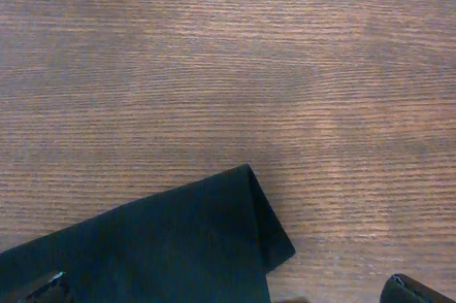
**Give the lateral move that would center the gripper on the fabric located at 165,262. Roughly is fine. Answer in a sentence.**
It comes to 1 in to the left.

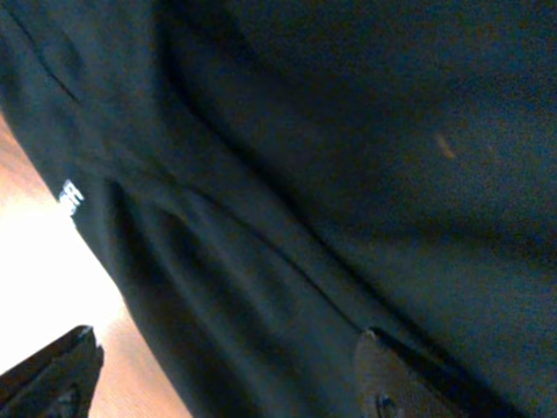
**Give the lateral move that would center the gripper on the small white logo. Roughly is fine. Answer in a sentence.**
It comes to 4 in to the left.

